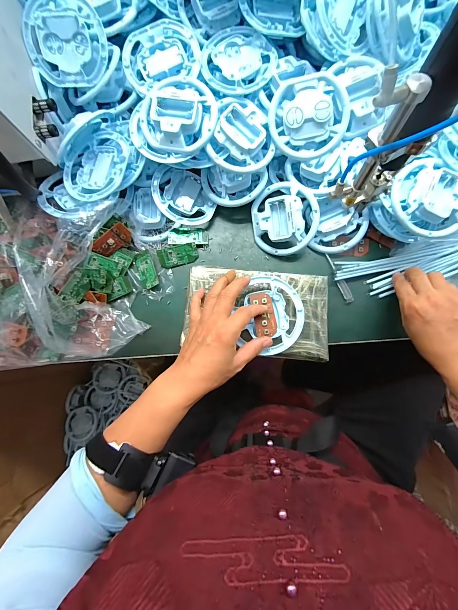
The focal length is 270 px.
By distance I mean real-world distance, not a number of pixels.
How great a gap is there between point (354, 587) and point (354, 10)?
24.12 inches

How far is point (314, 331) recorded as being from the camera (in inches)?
15.06

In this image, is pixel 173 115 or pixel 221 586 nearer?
pixel 221 586

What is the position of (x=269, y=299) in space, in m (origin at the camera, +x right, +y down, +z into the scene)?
(0.057, -0.009, 0.375)

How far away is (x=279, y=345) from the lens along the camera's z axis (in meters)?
0.364

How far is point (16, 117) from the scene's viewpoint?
1.067ft

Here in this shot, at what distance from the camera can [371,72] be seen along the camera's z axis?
33.9cm

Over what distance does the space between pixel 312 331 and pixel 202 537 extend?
26.1 centimetres

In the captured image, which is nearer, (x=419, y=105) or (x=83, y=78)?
(x=419, y=105)

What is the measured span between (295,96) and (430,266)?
1.029ft

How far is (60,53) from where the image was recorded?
0.364 metres

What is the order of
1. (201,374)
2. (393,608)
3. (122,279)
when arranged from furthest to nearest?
(122,279)
(201,374)
(393,608)

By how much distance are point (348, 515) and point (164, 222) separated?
0.415m

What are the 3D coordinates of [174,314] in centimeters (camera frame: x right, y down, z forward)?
(-8.1, 1.3, 41.7)

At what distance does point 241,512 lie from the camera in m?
0.217

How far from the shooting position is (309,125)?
0.357 meters

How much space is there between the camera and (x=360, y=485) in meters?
0.230

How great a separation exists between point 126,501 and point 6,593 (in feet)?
0.318

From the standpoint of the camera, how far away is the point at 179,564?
0.189 m

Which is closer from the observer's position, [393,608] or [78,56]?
[393,608]

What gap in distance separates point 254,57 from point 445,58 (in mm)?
306

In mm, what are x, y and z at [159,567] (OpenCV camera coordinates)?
(-44, 170, 187)

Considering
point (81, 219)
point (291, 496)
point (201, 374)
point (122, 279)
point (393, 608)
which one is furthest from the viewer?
point (122, 279)
